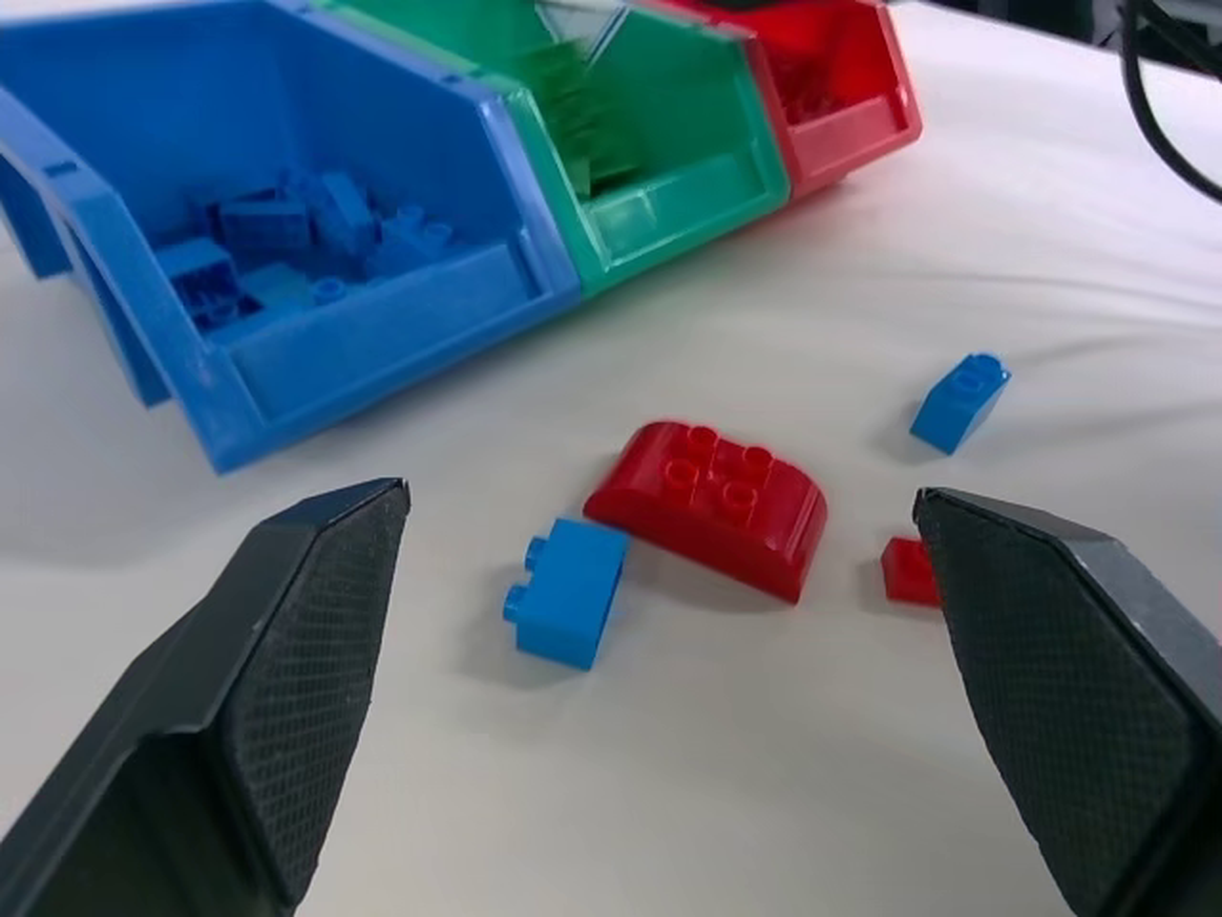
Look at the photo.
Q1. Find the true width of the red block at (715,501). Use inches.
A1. 1.4 in

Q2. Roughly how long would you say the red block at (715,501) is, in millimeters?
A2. 59 mm

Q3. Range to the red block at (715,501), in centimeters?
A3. 20.0 cm

